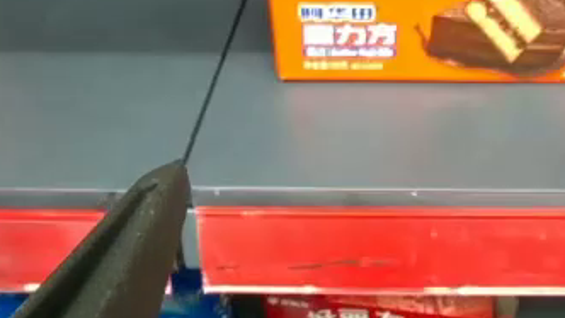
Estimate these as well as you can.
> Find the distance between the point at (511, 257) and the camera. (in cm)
23.3 cm.
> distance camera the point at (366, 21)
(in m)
0.285 m.
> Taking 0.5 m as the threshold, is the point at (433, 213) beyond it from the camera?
No.
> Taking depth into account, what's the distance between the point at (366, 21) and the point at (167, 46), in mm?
133 mm.
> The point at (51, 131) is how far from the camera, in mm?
299 mm.
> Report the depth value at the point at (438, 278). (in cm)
24.3 cm.
